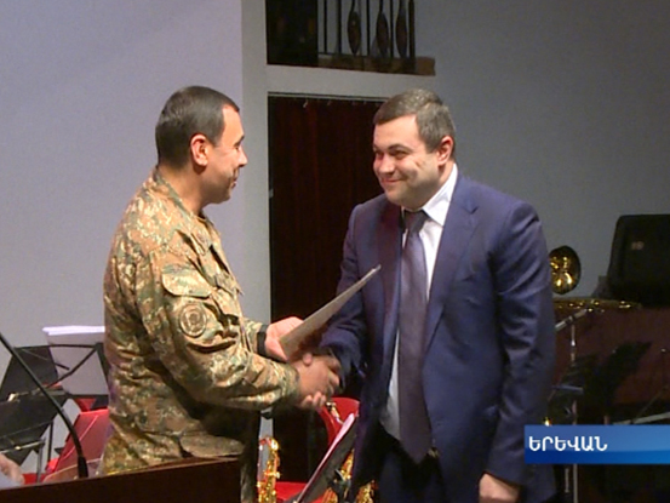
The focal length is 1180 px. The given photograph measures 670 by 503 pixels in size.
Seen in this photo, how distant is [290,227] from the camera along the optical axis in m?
6.52

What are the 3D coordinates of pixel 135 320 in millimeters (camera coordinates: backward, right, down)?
(-2589, -440, 152)

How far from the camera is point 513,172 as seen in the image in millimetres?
7834

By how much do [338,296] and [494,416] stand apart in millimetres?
456

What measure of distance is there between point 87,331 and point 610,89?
188 inches

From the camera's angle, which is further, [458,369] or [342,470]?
[342,470]

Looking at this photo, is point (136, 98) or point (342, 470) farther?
point (136, 98)

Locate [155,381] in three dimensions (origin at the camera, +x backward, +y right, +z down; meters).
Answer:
(-2.59, -0.39, 0.29)

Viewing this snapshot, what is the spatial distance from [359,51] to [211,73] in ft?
5.49

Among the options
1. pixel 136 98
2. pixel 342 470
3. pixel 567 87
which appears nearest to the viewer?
pixel 342 470

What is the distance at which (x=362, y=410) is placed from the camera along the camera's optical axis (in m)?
2.86

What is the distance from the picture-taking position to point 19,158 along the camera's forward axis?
6.39 m

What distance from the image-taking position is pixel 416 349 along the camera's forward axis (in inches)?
109

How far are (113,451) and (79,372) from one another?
4.96ft

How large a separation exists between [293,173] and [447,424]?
3943 mm

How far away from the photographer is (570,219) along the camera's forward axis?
7826 mm

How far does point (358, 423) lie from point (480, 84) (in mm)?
5176

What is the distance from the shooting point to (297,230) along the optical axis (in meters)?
6.55

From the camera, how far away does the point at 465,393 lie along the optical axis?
2707mm

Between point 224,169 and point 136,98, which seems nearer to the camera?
point 224,169

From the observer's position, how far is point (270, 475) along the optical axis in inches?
155

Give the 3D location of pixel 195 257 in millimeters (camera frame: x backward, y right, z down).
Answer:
(-2584, -306, 13)

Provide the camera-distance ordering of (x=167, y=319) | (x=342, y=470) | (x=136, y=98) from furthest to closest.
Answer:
(x=136, y=98) > (x=342, y=470) > (x=167, y=319)
